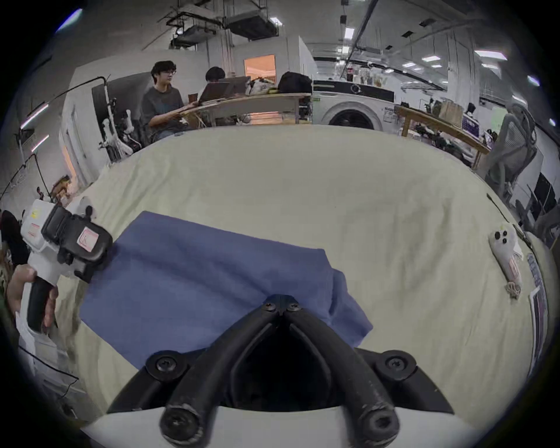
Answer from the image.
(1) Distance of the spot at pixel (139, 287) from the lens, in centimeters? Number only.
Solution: 12.3
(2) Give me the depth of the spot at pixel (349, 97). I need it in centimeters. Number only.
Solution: 83.4
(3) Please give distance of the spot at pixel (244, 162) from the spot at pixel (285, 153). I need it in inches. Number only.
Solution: 4.1
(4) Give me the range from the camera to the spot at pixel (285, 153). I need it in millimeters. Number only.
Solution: 380
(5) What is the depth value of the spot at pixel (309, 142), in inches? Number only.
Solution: 17.9
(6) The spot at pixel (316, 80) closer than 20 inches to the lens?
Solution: No.
